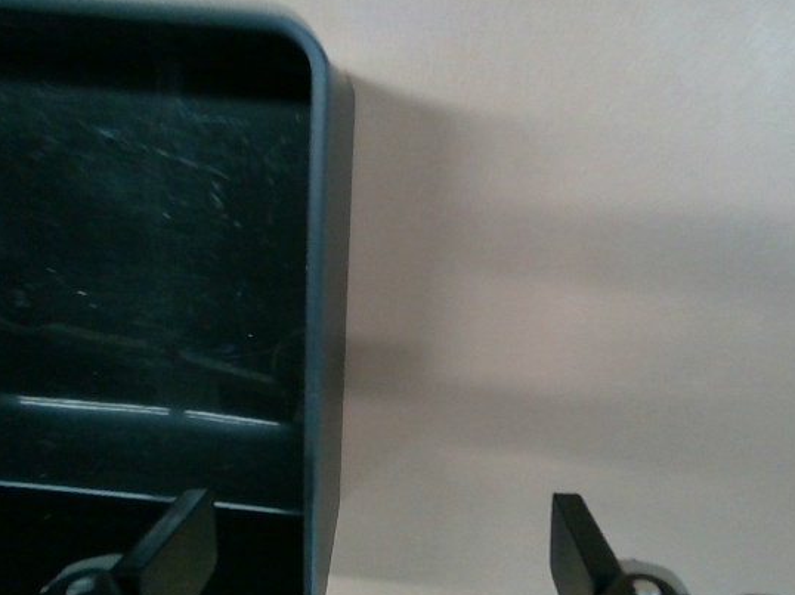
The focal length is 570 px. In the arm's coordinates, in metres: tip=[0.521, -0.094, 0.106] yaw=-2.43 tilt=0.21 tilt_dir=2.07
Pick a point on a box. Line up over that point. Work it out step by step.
Box: at (151, 155)
Where the gripper would land: (410, 351)
Gap right in the image ≈ -0.107 m
Gap up in the image ≈ 0.091 m
Image right, in the arm's axes = (cos(yaw), sin(yaw)) = (cos(-2.43), sin(-2.43)) = (-0.757, -0.653)
Image up, in the arm's axes = (-sin(yaw), cos(yaw)) = (0.653, -0.757)
Move = gap right × image right + gap up × image up = -0.107 × (-0.757, -0.653) + 0.091 × (0.653, -0.757) = (0.140, 0.001) m
Goal = tip + move = (0.521, -0.094) + (0.140, 0.001) = (0.661, -0.093) m
Distance to move = √(0.140² + 0.001²) = 0.140 m
Lined up before moving (within 0.02 m)? 0.140 ≥ 0.02, so no
